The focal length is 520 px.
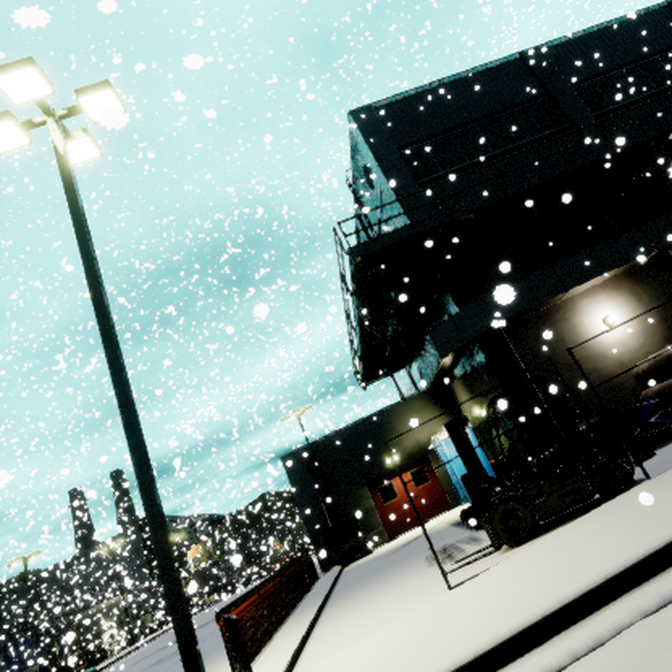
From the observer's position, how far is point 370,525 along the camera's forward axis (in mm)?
23167

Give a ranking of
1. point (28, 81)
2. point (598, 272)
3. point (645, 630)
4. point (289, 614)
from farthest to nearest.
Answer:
point (598, 272)
point (289, 614)
point (28, 81)
point (645, 630)

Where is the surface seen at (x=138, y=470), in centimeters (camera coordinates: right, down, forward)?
(-264, 176, 765)

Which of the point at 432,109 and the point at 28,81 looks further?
the point at 432,109

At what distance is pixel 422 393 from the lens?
24597 mm

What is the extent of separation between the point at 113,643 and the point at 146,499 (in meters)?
62.7

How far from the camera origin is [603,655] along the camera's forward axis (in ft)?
12.8

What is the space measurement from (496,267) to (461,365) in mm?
4700

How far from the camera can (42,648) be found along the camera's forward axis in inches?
2323

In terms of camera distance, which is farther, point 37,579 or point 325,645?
point 37,579

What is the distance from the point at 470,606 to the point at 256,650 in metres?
5.72

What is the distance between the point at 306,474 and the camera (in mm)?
23778

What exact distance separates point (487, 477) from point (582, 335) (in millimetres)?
9780

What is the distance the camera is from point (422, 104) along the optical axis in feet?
65.5

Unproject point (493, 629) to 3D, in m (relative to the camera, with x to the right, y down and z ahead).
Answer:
(1.37, 2.44, 4.63)

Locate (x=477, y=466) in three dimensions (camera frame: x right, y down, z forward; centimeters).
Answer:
(251, 220, 915)

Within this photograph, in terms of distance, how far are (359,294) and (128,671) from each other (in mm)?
23835

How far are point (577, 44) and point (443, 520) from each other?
20.6 m

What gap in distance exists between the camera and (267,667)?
8681 mm

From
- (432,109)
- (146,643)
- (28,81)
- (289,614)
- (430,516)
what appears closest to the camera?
(28,81)

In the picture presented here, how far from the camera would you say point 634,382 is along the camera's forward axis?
16.1m

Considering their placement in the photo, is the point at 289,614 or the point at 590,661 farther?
the point at 289,614

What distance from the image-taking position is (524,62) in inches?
795
